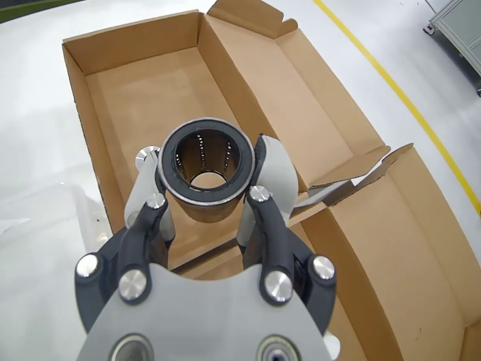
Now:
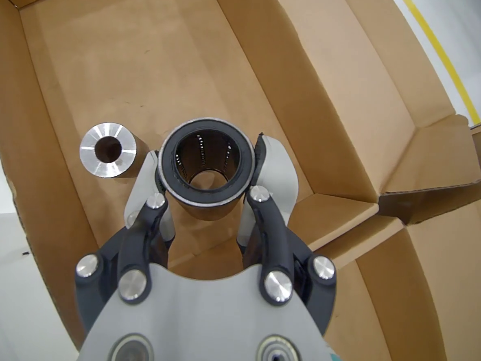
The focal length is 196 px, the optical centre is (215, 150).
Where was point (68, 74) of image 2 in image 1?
[118, 118]
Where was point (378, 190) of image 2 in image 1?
[308, 185]
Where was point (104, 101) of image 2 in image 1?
[141, 136]
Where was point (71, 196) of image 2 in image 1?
[117, 194]
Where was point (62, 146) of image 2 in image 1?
[112, 163]
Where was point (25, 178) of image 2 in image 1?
[101, 175]
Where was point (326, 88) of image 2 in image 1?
[274, 128]
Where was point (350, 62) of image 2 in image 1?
[292, 114]
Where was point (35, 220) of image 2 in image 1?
[107, 199]
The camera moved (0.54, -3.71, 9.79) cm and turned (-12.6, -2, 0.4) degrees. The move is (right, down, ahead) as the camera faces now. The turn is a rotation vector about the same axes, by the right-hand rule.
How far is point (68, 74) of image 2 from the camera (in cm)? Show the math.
In image 1: (118, 118)
Lens distortion: too large to triangulate
Estimated depth ≈ 18.2 cm
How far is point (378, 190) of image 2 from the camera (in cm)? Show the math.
In image 1: (308, 185)
Lens distortion: too large to triangulate
Estimated depth ≈ 12.7 cm
